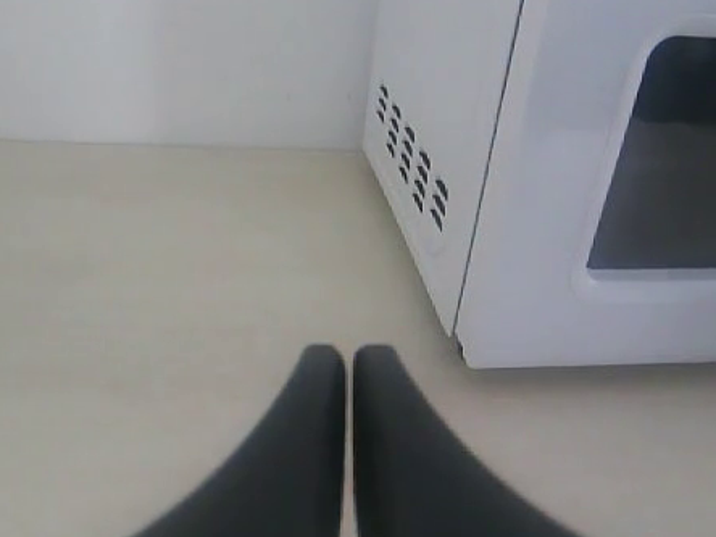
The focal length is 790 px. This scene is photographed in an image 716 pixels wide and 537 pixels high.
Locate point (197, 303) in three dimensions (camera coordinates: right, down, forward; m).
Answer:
(-0.095, 0.021, 0.470)

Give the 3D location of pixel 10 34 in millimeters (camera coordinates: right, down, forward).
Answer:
(-250, -168, 566)

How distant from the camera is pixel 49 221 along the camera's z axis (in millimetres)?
528

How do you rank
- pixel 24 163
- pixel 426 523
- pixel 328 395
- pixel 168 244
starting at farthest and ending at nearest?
pixel 24 163, pixel 168 244, pixel 328 395, pixel 426 523

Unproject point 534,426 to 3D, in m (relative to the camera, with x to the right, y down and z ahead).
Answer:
(0.089, 0.080, 0.409)

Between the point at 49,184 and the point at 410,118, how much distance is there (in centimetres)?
26.7

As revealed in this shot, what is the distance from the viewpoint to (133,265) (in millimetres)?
497

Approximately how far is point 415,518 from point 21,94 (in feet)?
1.977

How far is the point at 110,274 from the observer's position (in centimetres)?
48.4

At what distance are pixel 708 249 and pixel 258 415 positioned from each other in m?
0.245

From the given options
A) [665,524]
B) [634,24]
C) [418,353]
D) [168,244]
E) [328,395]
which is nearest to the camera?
[328,395]

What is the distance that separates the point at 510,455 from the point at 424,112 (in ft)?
0.677

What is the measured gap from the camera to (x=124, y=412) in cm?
39.0

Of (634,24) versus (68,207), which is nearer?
(634,24)

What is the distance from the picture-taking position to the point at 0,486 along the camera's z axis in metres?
0.346

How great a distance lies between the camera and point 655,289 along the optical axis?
41.7cm

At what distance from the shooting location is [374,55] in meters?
0.599

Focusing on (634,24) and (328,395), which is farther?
(634,24)

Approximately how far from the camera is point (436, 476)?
7.9 cm

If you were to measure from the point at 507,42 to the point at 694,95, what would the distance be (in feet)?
0.289

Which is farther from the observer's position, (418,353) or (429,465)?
(418,353)

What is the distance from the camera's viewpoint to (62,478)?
1.161 ft
